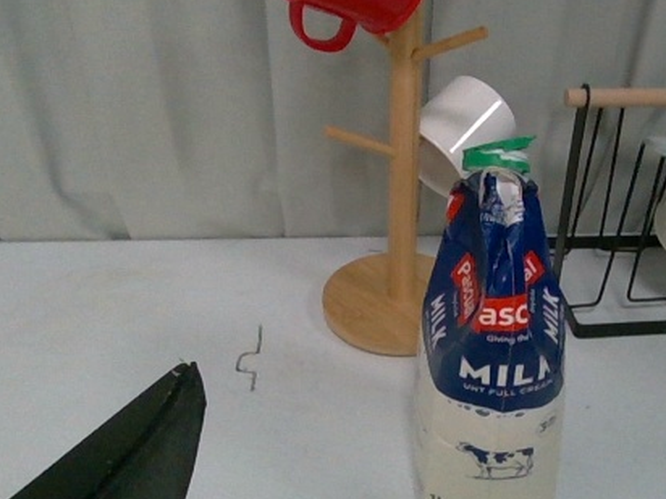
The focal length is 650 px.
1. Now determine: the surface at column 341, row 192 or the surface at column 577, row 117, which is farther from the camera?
The surface at column 341, row 192.
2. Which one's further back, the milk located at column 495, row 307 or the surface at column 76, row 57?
The surface at column 76, row 57.
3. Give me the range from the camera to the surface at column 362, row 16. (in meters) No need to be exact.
0.37 metres.
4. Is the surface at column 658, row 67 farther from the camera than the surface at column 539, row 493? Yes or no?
Yes.
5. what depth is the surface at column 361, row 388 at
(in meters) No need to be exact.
0.45 metres.
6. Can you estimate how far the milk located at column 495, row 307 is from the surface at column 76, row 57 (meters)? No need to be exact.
0.40 metres.
